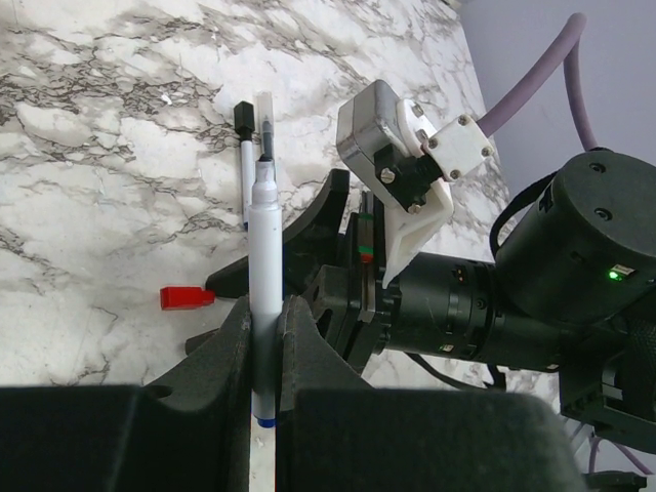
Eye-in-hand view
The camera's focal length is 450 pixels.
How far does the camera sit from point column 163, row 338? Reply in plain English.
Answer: I'd estimate 26.4 centimetres.
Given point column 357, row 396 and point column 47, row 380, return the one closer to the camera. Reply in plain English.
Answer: Looks like point column 357, row 396.
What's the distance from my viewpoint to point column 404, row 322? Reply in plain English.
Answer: About 22.0 centimetres.
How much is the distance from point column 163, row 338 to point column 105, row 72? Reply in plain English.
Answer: Around 17.6 centimetres.
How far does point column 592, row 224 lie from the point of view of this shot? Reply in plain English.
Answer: About 16.9 centimetres.
